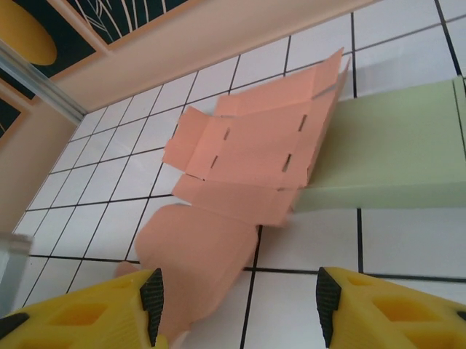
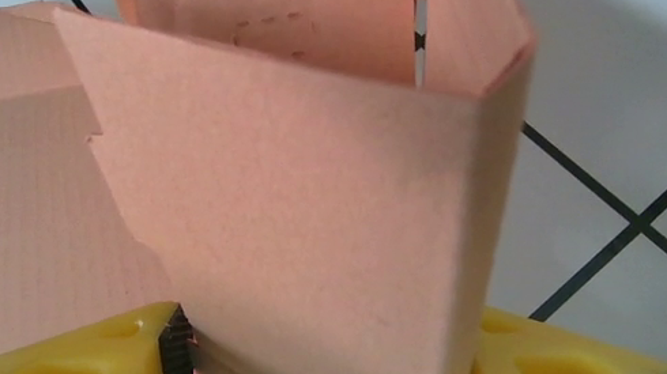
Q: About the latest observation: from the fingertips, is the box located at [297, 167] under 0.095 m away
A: Yes
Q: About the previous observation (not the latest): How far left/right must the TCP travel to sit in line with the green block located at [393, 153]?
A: Estimate: 0.130 m right.
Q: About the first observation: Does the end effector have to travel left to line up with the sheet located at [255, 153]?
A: No
